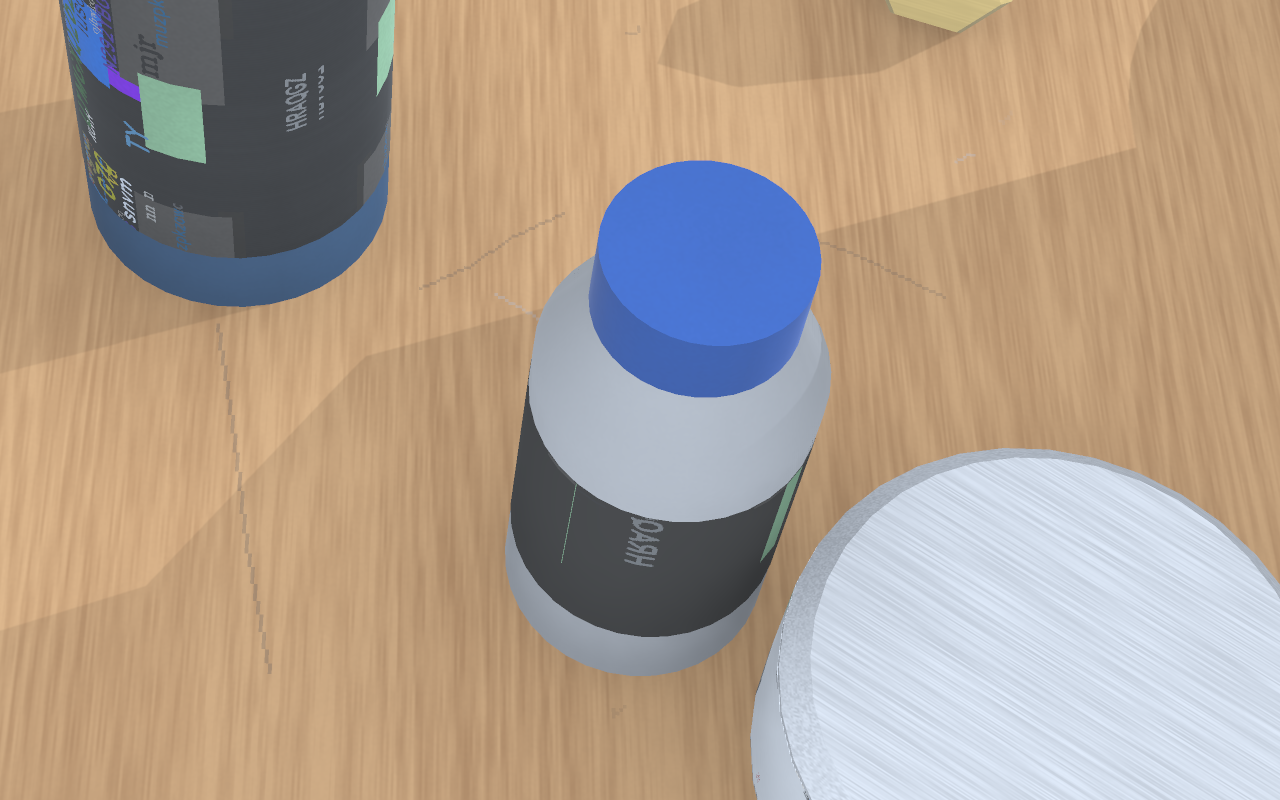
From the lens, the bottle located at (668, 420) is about 308 mm away.
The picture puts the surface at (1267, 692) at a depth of 339 mm.
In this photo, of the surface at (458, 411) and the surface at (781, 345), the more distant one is the surface at (458, 411).
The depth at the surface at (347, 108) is 362 mm.
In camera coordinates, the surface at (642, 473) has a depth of 313 mm.
